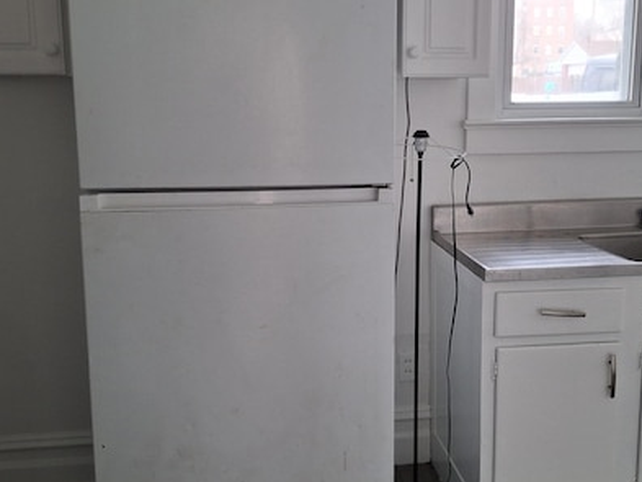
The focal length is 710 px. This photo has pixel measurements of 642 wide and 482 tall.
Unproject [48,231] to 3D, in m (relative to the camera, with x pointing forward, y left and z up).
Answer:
(2.41, 0.90, 0.04)

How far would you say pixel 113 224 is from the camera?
166 centimetres

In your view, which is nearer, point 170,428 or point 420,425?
point 170,428

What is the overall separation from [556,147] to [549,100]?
19 centimetres

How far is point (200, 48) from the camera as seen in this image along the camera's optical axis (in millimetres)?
1616

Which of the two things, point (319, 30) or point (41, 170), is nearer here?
point (319, 30)

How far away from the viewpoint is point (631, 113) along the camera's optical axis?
100 inches

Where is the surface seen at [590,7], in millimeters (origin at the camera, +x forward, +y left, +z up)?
(2475, -983, 853)

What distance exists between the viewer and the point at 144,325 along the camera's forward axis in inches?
67.3

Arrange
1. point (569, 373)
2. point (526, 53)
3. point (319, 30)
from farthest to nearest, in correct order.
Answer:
point (526, 53) → point (569, 373) → point (319, 30)

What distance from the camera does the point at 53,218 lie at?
2401mm

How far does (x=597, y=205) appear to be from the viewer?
2.50 meters

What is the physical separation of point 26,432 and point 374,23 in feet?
6.06

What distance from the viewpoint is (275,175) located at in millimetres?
1688

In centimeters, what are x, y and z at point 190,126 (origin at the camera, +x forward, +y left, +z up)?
(165, 30, 26)

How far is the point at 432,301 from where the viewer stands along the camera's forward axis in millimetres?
2504

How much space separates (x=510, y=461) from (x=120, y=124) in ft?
4.67

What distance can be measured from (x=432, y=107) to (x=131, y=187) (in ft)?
3.83

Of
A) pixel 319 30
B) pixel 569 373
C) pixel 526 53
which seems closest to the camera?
pixel 319 30

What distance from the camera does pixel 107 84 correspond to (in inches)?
63.5

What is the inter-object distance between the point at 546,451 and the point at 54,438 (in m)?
1.64

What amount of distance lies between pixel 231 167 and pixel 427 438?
145 centimetres

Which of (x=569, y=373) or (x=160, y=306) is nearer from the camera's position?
(x=160, y=306)
